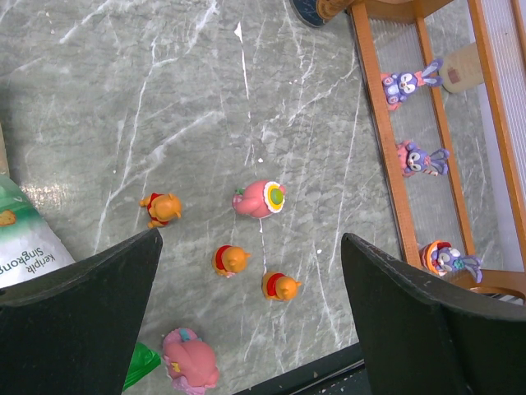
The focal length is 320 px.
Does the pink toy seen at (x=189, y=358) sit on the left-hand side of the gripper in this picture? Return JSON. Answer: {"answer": true}
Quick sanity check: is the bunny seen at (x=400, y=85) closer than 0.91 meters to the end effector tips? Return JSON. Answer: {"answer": true}
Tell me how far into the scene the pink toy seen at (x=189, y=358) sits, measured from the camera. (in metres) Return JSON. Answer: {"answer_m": 0.272}
